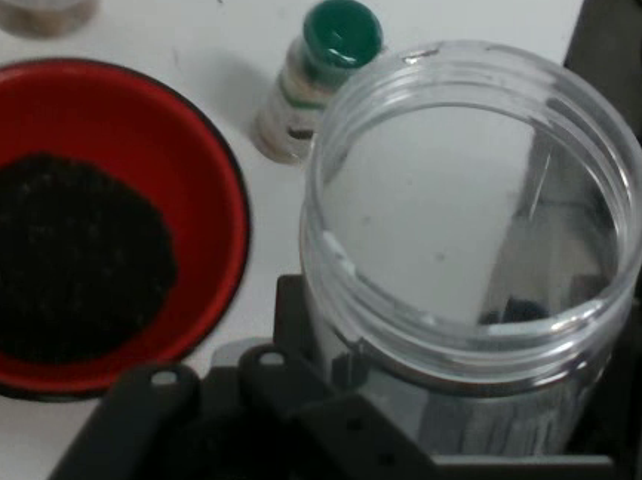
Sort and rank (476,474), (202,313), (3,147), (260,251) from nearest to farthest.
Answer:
(476,474) < (202,313) < (3,147) < (260,251)

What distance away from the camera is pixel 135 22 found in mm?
481

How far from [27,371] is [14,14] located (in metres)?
0.181

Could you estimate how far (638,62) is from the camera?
127.5cm

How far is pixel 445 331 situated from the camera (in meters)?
0.145

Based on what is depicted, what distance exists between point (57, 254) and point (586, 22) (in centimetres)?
104.8

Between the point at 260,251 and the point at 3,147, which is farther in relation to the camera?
the point at 260,251

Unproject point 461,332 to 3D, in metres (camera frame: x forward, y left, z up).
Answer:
(0.144, -0.022, -0.015)

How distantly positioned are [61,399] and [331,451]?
267mm

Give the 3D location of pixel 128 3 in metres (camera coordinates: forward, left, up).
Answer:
(0.484, 0.105, 0.129)

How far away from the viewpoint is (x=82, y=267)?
0.410 metres

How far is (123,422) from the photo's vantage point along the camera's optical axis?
0.416 ft

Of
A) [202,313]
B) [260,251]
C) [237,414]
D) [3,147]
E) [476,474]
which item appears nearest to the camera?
[476,474]

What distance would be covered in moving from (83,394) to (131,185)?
11.8 cm

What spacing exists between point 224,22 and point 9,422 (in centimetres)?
24.1

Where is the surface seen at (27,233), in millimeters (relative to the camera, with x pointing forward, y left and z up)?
(406, 133, 3)

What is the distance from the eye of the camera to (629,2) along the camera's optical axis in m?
1.311

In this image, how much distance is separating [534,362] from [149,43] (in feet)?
1.233

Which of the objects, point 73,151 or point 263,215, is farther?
point 263,215

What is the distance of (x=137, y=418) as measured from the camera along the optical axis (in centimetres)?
12.8

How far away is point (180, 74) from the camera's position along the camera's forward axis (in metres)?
0.478

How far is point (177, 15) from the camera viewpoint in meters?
0.490

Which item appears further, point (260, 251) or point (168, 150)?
point (260, 251)
